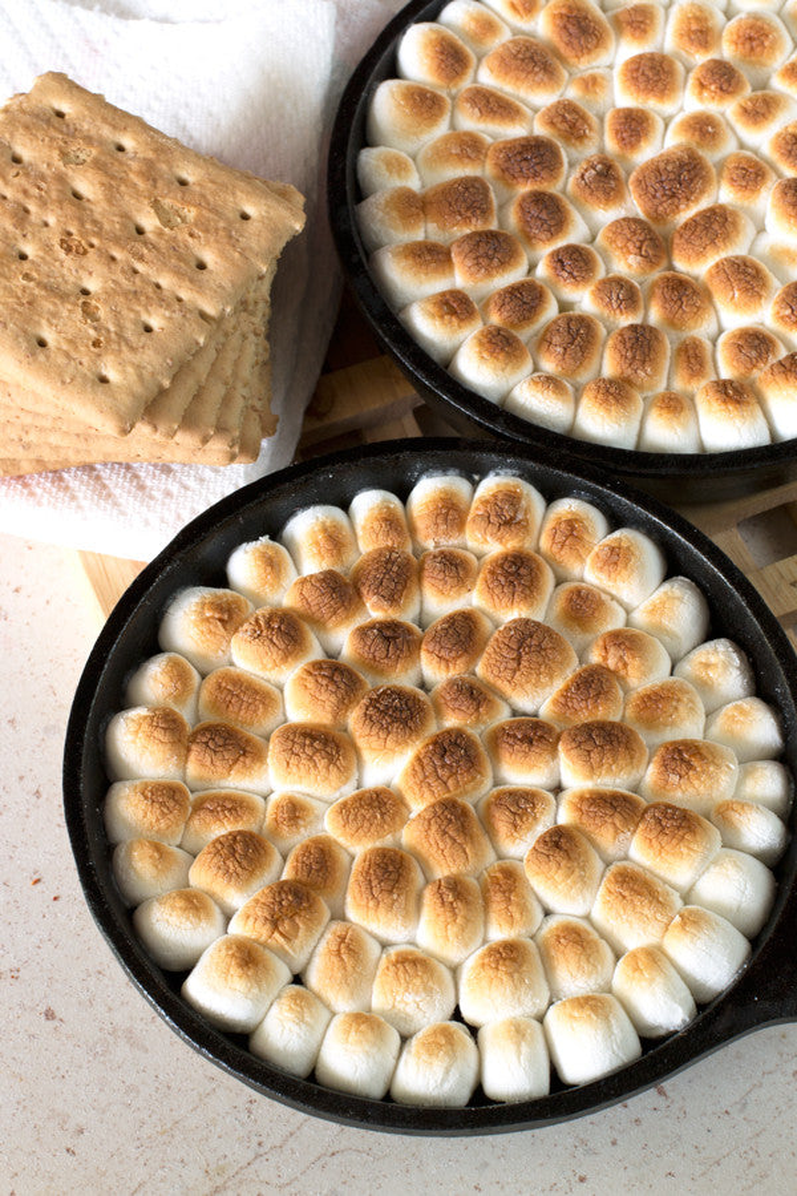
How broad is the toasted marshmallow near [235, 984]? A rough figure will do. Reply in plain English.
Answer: Side to side, the width of the toasted marshmallow near [235, 984] is about 1in.
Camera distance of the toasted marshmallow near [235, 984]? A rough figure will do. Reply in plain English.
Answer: The range from the camera to the toasted marshmallow near [235, 984] is 20in.
